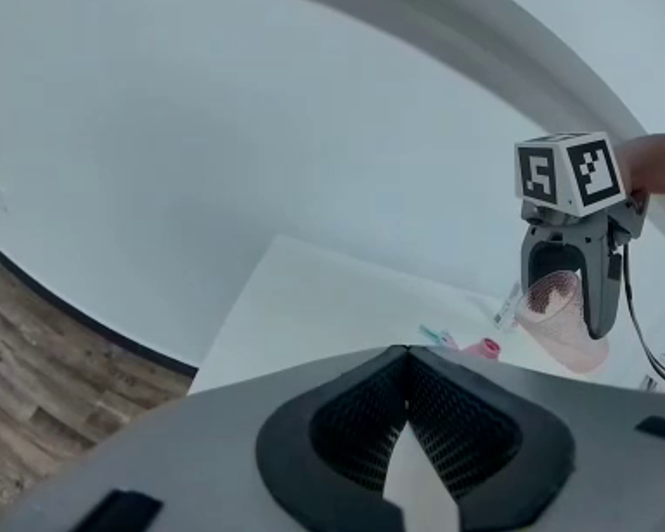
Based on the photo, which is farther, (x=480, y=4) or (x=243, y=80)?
(x=243, y=80)

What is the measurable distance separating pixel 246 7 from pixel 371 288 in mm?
766

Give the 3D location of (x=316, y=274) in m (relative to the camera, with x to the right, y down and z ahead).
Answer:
(-0.036, 0.019, 0.587)

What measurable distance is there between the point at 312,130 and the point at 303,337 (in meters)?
0.478

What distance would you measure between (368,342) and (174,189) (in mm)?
659

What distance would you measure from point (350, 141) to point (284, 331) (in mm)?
466

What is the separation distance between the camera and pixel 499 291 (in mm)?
782

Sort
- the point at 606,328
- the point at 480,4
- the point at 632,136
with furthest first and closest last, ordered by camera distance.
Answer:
the point at 632,136 → the point at 480,4 → the point at 606,328

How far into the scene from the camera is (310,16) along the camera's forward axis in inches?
18.87

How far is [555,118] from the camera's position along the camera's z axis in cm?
50.6

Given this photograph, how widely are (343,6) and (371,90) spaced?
23.3 cm

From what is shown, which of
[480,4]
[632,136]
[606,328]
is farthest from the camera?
[632,136]

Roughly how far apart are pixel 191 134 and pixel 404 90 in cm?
56.6

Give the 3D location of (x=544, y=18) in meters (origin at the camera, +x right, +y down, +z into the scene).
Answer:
(0.431, -0.542, 0.286)

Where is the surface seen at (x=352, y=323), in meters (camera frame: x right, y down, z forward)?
(0.034, 0.104, 0.480)

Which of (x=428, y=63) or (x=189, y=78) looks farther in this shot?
(x=189, y=78)

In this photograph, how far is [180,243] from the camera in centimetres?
77.6

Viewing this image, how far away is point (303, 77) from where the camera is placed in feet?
1.801

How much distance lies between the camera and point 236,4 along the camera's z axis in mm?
478

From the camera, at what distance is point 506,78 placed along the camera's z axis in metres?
0.482

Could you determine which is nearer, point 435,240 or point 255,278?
point 255,278

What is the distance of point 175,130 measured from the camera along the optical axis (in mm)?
634

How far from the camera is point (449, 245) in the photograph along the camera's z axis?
0.715 metres
